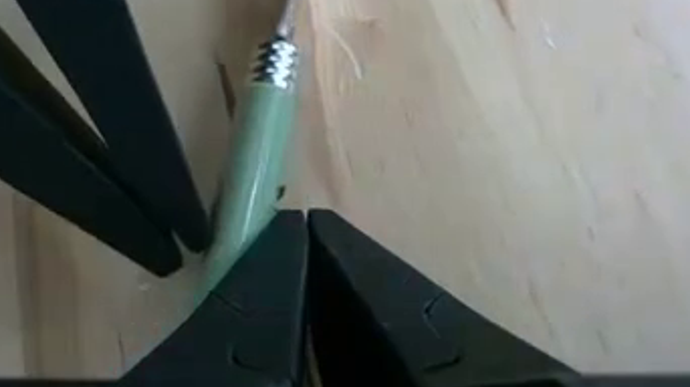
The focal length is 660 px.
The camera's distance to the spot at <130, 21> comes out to 7.8 cm.
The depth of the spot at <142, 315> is 10.6 cm.
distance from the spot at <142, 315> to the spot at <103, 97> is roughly 4.1 cm
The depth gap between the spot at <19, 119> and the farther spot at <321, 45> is 4.6 cm.
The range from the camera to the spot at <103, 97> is 8.0 cm.
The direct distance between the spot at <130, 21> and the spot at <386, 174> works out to 5.2 cm.
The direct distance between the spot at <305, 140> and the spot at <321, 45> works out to 2.0 cm.
